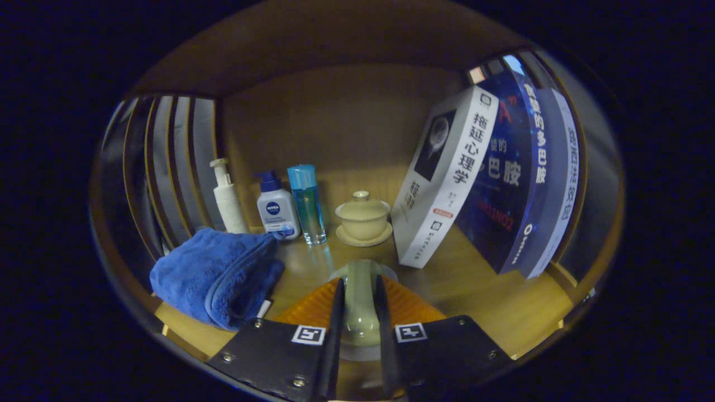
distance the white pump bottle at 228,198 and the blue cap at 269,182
8.8 cm
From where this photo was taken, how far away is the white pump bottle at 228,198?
25.1 cm
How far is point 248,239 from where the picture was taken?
20.3 cm
